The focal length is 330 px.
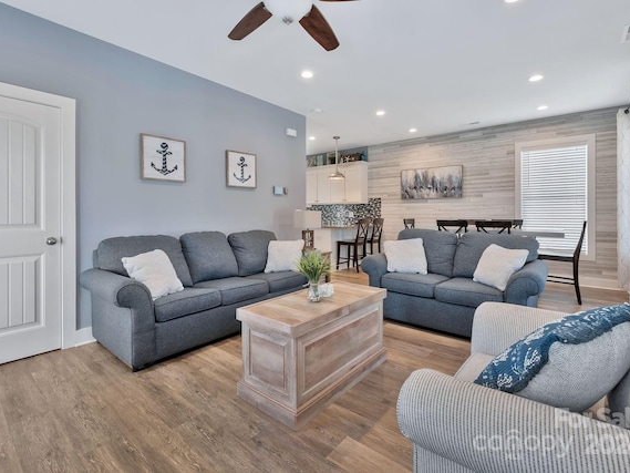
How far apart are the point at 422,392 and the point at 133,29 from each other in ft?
11.2

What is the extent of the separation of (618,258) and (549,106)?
2347mm

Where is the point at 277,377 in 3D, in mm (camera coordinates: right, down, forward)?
(-212, 792, 1849)

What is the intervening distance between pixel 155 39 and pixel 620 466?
149 inches

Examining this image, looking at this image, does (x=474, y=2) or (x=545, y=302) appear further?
(x=545, y=302)

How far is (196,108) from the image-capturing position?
12.3 ft

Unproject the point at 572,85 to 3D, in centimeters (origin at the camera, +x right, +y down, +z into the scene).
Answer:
(313, -183, 399)

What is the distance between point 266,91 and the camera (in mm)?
4156

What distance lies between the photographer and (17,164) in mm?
2543

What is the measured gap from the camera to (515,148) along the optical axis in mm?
5533

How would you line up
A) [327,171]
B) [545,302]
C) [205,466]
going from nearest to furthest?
[205,466] < [545,302] < [327,171]

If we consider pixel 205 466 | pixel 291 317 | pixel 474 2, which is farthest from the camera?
pixel 474 2

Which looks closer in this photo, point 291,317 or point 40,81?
point 291,317

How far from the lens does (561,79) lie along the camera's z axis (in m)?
3.80

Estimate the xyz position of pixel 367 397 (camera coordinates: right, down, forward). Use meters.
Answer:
(0.32, 0.99, 2.03)

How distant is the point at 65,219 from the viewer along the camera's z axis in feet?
9.06

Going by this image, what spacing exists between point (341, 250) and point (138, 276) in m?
4.93

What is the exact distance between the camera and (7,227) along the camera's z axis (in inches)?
98.3

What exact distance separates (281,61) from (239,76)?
64cm

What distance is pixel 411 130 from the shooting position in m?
6.04

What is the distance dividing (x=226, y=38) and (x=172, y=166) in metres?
1.39

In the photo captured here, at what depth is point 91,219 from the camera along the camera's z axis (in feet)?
9.68

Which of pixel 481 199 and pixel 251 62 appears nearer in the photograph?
pixel 251 62
